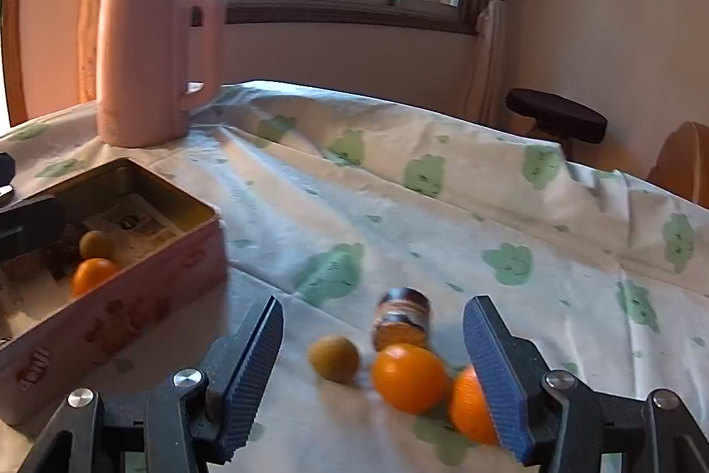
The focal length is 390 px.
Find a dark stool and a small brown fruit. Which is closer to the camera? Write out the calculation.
Dark stool: pixel (559, 117), depth ~ 175.1 cm
Small brown fruit: pixel (333, 357), depth ~ 18.7 cm
Comparison: 18.7 < 175.1
Answer: small brown fruit
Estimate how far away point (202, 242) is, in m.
0.223
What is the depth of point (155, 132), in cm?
42.3
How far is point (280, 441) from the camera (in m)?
0.155
